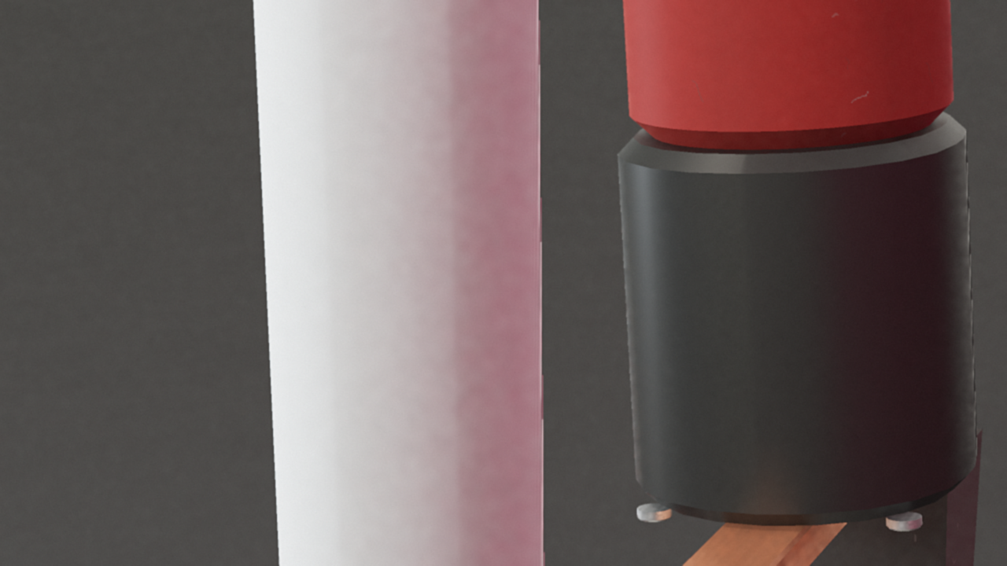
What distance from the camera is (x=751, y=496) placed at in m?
0.447

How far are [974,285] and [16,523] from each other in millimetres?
641

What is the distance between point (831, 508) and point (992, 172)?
182.3 centimetres

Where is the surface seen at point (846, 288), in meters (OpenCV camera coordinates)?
(0.047, 0.001, 0.440)

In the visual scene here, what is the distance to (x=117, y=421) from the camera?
174.1 centimetres

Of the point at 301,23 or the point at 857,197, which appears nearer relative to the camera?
the point at 857,197

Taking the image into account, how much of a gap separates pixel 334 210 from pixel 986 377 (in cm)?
106.7

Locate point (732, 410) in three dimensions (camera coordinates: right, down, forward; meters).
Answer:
(0.032, 0.018, 0.446)

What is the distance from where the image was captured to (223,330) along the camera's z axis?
6.320ft

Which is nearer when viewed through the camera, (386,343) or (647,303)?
(647,303)

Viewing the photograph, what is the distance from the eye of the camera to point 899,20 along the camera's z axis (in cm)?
44.0

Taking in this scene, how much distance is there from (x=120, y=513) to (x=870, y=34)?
117.2 cm

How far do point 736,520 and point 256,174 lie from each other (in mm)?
1955

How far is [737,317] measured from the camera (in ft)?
1.451

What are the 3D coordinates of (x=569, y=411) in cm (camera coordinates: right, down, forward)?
(3.5, 6.8, 170.8)

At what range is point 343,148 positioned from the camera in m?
0.695

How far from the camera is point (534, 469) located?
74.6 centimetres

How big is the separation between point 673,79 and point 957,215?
0.045 metres

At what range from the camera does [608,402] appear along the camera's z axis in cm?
172.2

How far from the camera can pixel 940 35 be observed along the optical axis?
44.8 centimetres

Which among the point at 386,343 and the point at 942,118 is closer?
the point at 942,118
